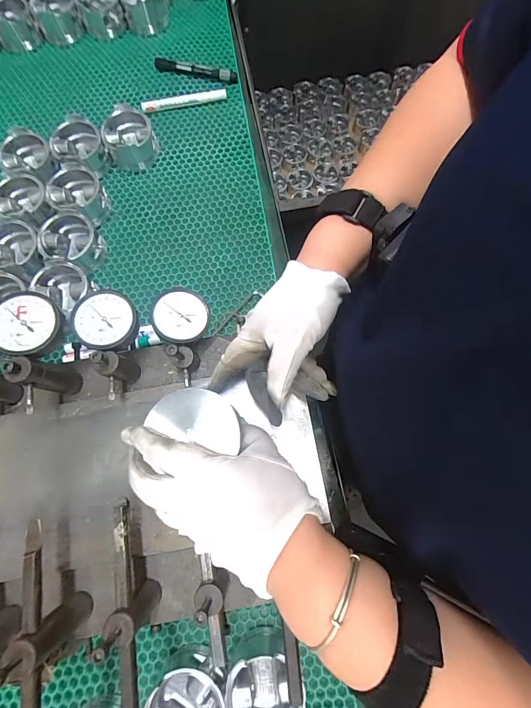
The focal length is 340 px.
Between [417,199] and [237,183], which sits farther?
[237,183]

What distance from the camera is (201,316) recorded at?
0.328 m

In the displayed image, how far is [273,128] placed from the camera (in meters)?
1.294

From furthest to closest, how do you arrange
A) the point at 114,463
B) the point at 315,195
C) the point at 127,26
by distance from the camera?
the point at 315,195 → the point at 127,26 → the point at 114,463

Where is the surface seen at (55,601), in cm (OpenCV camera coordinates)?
(-18.0, 21.2, 29.0)

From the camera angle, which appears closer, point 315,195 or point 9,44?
point 9,44

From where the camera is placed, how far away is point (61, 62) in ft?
2.230

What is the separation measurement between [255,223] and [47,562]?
1.610 ft

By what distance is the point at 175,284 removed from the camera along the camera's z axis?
0.509 metres

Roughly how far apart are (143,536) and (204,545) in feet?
0.287

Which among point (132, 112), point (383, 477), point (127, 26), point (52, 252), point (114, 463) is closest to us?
point (383, 477)

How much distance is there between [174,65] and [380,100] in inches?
40.97

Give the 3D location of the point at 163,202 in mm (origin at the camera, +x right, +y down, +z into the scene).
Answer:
(-167, -247, 552)

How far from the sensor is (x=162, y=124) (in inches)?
23.91

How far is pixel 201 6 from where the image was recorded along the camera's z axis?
0.722 meters

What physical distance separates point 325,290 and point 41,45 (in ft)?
2.806

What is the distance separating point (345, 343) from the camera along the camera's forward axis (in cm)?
31.4

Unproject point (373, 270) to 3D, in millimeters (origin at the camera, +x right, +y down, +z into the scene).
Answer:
(88, -68, 277)

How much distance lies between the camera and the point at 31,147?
551mm

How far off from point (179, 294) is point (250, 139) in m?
0.410

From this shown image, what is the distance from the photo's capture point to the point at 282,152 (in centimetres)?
121.1

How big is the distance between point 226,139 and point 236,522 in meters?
0.612
